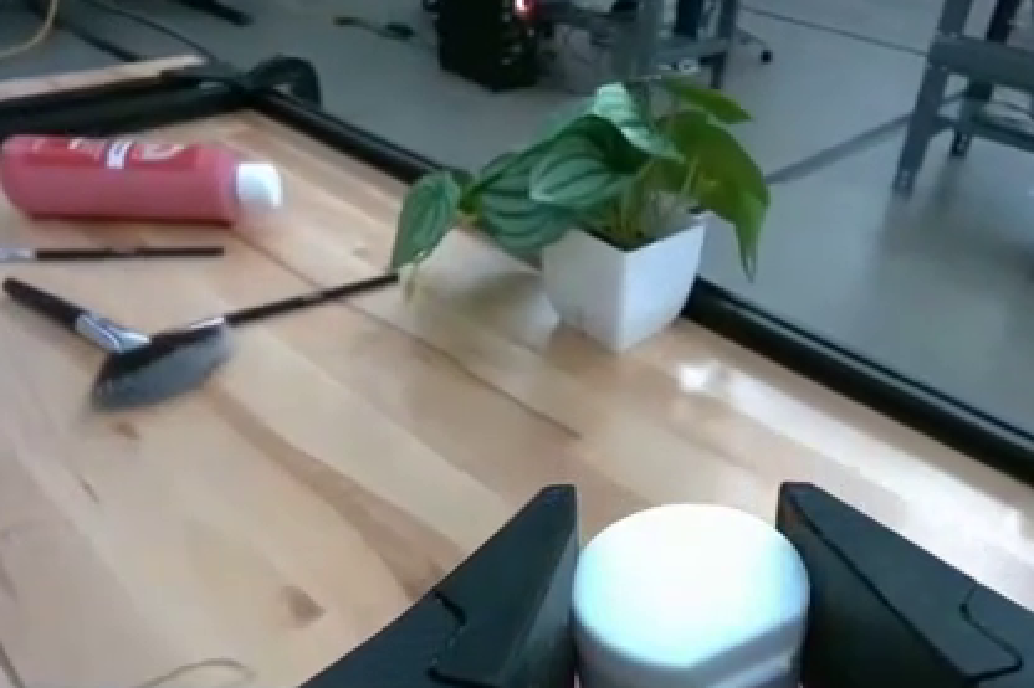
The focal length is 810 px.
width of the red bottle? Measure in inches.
1.9

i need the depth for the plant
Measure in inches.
14.9

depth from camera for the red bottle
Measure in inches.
19.9

